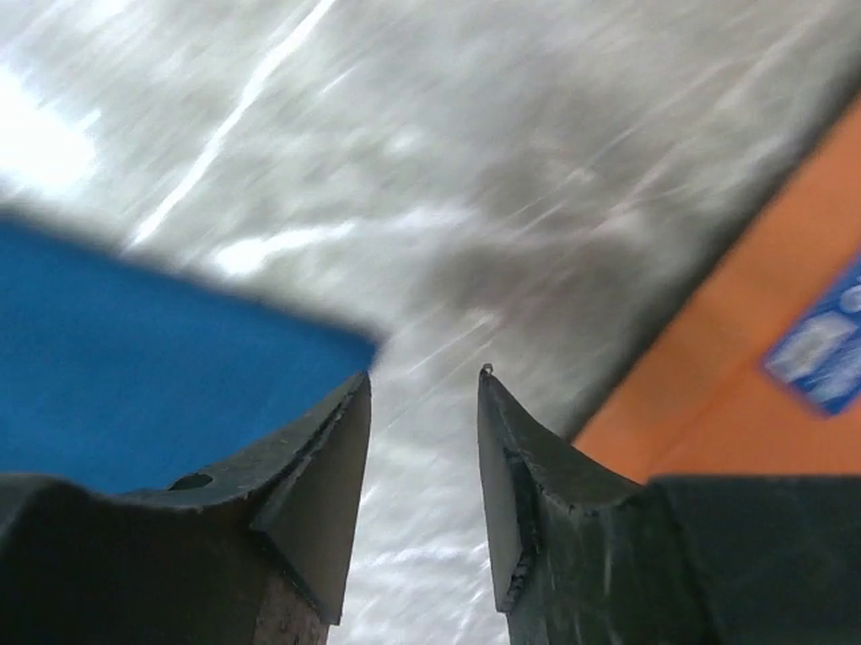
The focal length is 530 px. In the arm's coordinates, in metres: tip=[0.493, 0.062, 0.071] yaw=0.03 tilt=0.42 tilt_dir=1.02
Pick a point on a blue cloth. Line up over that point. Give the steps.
Blue cloth: pixel (141, 375)
Spot straight below the gripper: (393, 299)
Offset right in the picture: about -0.091 m
Offset up in the picture: about -0.018 m
Picture right, in the arm's axes = (cos(yaw), sin(yaw)) = (cos(0.03), sin(0.03)) = (1.000, 0.030)
Picture up, in the arm's axes = (-sin(yaw), cos(yaw)) = (-0.030, 1.000)
Move = offset right * picture right + offset up * picture up = -0.091 * (1.000, 0.030) + (-0.018) * (-0.030, 1.000) = (-0.090, -0.021) m
Target = tip + move = (0.493, 0.062) + (-0.090, -0.021) = (0.403, 0.041) m
Length of the move = sqrt((-0.090)^2 + (-0.021)^2) = 0.092 m
Already lined up (within 0.02 m)? 0.092 >= 0.02, so no
